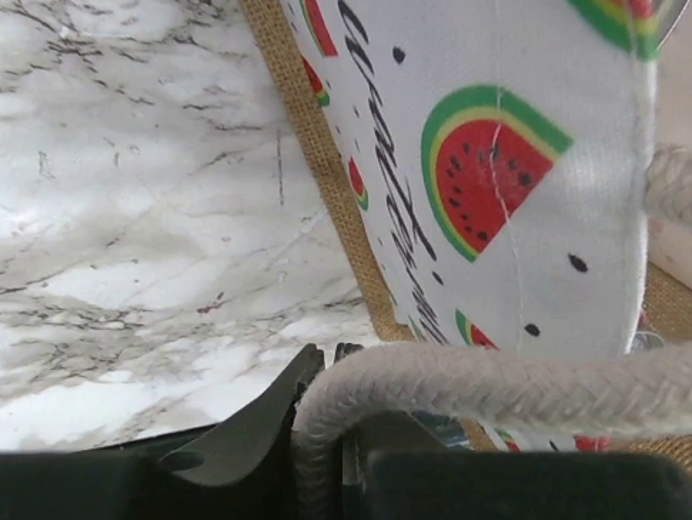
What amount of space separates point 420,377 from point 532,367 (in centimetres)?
1.5

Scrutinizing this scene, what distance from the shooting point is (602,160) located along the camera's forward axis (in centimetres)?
8.5

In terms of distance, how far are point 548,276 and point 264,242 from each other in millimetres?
152

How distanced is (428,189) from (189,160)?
11.3cm

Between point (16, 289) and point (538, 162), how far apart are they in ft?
0.645

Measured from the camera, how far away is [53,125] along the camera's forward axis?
7.35 inches

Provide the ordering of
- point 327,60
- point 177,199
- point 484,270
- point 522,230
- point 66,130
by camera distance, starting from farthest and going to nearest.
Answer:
point 177,199, point 66,130, point 327,60, point 484,270, point 522,230

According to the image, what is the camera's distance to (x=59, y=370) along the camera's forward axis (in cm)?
23.5

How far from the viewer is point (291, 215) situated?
0.239 metres

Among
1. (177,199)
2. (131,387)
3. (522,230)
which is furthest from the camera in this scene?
(131,387)

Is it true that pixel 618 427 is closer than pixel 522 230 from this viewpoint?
Yes

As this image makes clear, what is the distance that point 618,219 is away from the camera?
88mm

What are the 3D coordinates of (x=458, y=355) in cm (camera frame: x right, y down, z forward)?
(1.5, 1.3, 7.5)

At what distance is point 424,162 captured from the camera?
4.88 inches

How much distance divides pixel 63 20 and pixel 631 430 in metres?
0.186

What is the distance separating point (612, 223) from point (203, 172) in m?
0.160

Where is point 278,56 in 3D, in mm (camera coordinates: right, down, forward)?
(-23, -70, 198)

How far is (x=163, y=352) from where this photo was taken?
0.251 m

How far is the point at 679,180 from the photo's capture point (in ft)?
0.253

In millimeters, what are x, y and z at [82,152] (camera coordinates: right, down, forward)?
(-90, -37, 194)

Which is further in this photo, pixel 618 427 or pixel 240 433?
pixel 240 433

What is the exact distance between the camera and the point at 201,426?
0.930 feet

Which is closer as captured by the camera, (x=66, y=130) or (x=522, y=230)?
(x=522, y=230)
